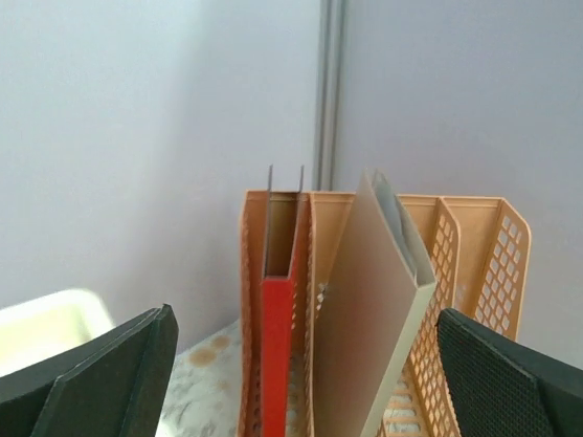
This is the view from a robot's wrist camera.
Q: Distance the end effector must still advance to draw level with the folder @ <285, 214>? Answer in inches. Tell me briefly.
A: Something like 12.2 inches.
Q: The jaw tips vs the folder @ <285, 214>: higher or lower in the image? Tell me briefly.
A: In the image, the jaw tips appear lower than the folder @ <285, 214>.
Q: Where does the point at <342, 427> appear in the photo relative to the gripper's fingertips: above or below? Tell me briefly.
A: The point at <342, 427> appears below the gripper's fingertips in the photo.
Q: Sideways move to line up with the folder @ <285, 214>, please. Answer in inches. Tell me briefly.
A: Should be 1.2 inches to the left.
